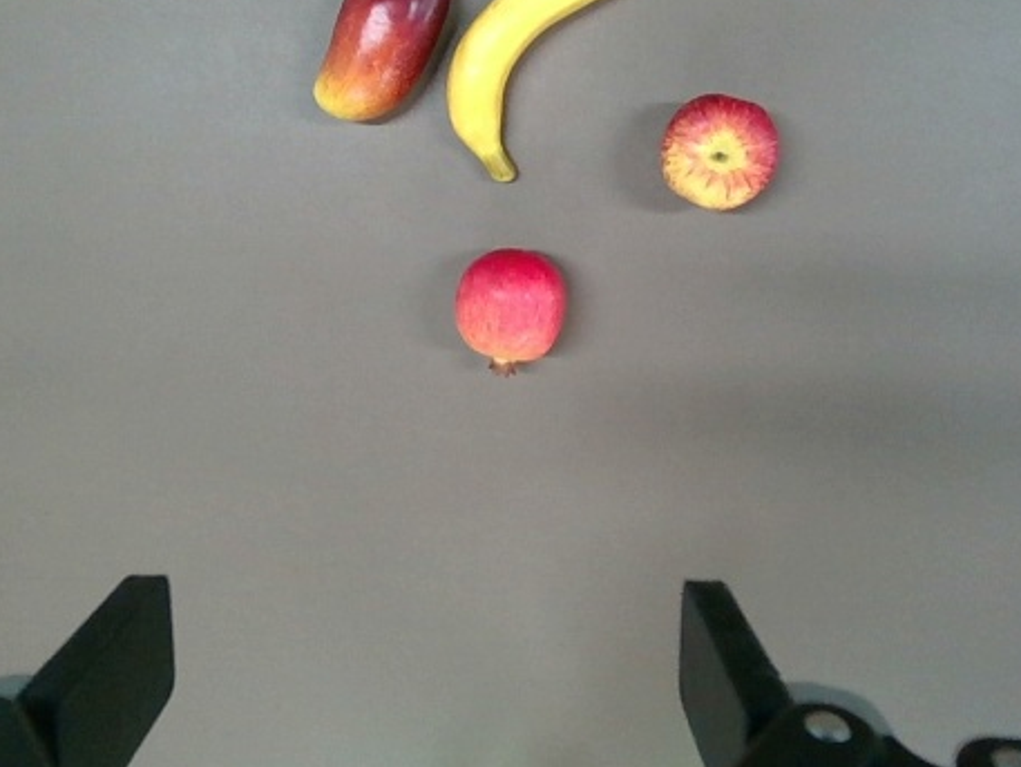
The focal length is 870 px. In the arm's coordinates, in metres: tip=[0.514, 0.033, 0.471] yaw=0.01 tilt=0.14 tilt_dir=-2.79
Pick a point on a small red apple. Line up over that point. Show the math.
Small red apple: at (720, 141)
Where the gripper would land: (549, 305)
Error right in the image ≈ 0.108 m
Error up in the image ≈ 0.104 m
Image right, in the arm's axes = (cos(yaw), sin(yaw)) = (cos(0.01), sin(0.01)) = (1.000, 0.010)
Image up, in the arm's axes = (-sin(yaw), cos(yaw)) = (-0.010, 1.000)
Move = error right × image right + error up × image up = 0.108 × (1.000, 0.010) + 0.104 × (-0.010, 1.000) = (0.107, 0.105) m
Target = tip + move = (0.514, 0.033) + (0.107, 0.105) = (0.621, 0.138) m
Length of the move = √(0.107² + 0.105²) = 0.150 m
Already lined up (within 0.02 m)? 0.150 ≥ 0.02, so no
